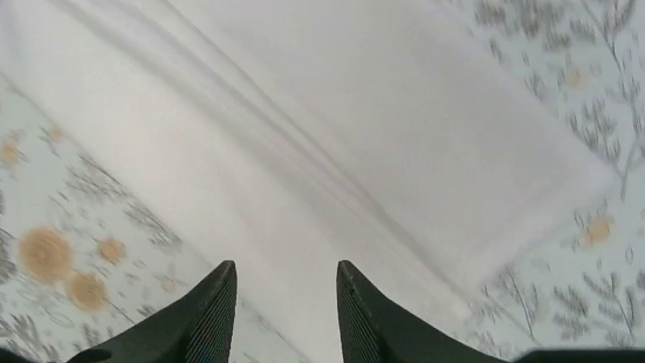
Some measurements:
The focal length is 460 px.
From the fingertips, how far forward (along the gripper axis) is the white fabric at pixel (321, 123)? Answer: 149 mm ahead.
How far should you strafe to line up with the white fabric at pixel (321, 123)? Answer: Maybe 21 mm to the right.
